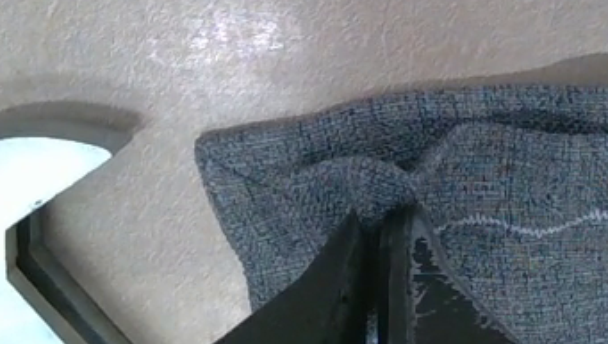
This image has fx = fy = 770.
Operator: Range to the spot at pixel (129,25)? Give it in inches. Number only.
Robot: 5.8
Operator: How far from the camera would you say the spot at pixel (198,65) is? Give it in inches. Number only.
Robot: 5.9
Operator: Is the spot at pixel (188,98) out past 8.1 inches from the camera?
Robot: No
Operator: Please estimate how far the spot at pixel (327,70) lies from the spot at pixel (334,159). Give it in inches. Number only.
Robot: 0.7
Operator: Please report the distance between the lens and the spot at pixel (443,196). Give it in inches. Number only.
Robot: 5.8
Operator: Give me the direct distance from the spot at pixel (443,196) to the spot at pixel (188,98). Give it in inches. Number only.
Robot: 2.1
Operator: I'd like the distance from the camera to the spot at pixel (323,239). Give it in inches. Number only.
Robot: 6.1
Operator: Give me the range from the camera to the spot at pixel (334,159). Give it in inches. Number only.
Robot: 5.8
